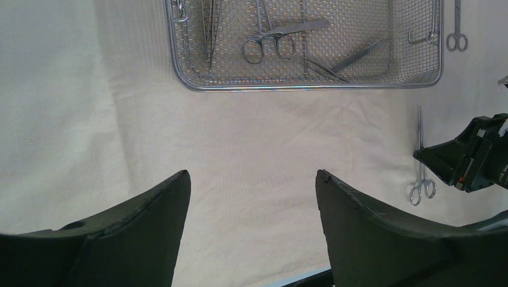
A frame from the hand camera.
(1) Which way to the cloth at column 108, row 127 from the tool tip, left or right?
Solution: left
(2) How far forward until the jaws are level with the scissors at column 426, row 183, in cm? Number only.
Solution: 14.5
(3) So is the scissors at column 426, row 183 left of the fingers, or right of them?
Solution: right
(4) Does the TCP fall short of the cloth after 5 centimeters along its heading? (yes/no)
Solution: yes
